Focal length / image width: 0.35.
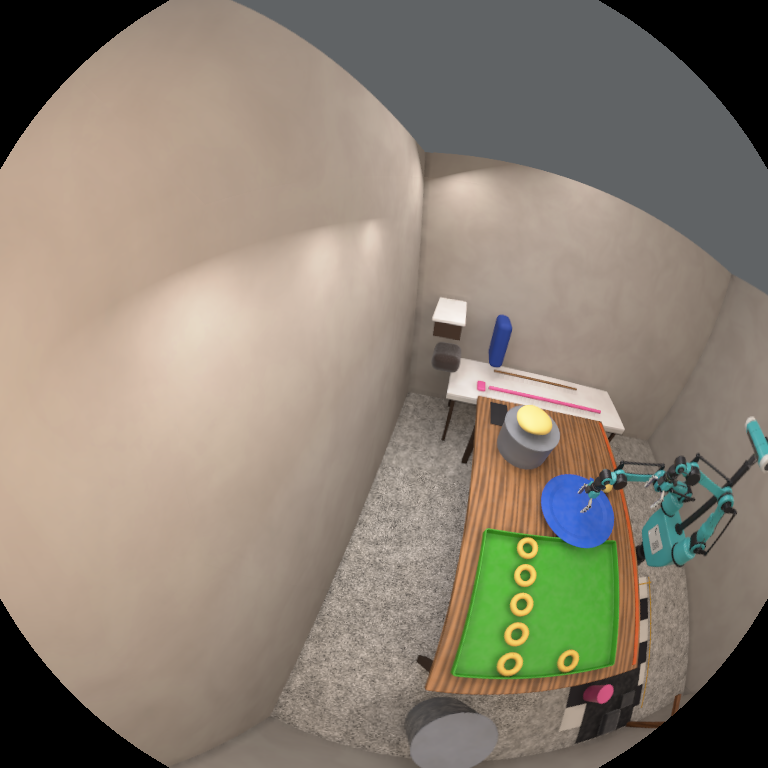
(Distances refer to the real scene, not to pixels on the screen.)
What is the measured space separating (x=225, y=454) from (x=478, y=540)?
118.4 centimetres

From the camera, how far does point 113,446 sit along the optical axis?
0.227 m

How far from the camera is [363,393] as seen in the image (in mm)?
1393

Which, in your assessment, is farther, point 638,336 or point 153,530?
point 638,336

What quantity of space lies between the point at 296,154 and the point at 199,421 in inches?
24.61

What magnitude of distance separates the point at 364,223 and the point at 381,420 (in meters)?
1.404

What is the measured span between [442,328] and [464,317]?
8.23 inches

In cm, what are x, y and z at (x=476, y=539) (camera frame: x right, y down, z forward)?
(45.6, 76.6, 109.7)

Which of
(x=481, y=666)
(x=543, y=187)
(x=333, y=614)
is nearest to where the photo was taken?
(x=481, y=666)

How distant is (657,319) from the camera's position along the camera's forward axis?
1600mm

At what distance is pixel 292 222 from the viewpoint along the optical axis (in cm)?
52.4

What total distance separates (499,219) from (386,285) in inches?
51.36

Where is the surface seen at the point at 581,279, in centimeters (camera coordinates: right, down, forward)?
(176.5, -93.4, 177.9)

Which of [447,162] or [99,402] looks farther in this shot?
[447,162]

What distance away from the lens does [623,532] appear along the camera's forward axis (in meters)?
0.954

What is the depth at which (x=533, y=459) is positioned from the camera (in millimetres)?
1342

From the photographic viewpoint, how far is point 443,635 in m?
0.732

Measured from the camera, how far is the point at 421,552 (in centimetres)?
168.5

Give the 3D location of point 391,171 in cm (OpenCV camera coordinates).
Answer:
(3.7, -106.1, 102.7)

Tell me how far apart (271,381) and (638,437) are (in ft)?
13.952

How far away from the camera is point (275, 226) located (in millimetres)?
476

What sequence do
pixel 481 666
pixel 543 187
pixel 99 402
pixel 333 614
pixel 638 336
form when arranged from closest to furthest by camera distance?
pixel 99 402
pixel 481 666
pixel 333 614
pixel 543 187
pixel 638 336

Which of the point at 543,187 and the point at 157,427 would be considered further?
the point at 543,187
